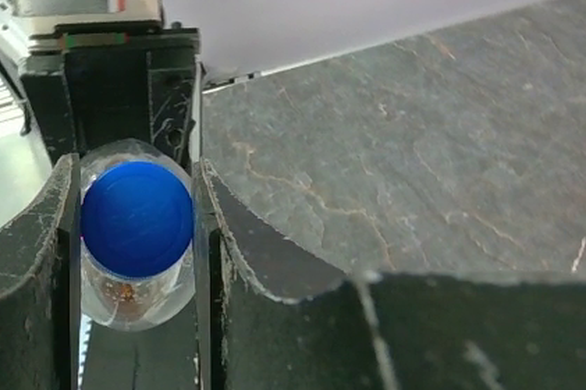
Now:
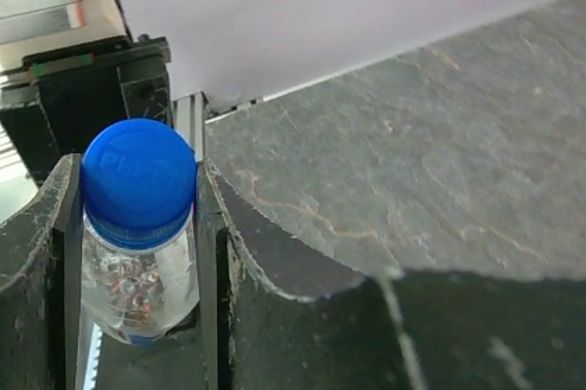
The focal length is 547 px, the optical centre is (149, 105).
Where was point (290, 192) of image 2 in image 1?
[284, 167]
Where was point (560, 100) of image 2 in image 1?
[548, 97]
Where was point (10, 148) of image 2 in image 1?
[6, 103]
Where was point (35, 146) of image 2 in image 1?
moved
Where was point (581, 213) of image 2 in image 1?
[558, 205]
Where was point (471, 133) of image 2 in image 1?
[461, 122]
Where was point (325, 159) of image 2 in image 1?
[319, 137]
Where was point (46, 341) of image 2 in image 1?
on the gripper
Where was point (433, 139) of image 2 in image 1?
[425, 126]
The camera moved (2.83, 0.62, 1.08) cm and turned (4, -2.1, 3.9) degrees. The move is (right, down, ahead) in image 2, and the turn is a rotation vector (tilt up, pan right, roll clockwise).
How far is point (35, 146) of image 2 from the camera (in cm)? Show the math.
Same point in image 1: it moved, so can't triangulate
Depth ≈ 25.8 cm
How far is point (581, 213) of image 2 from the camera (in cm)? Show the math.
Same point in image 1: (558, 205)
Lens distortion: too large to triangulate
Depth ≈ 44.3 cm
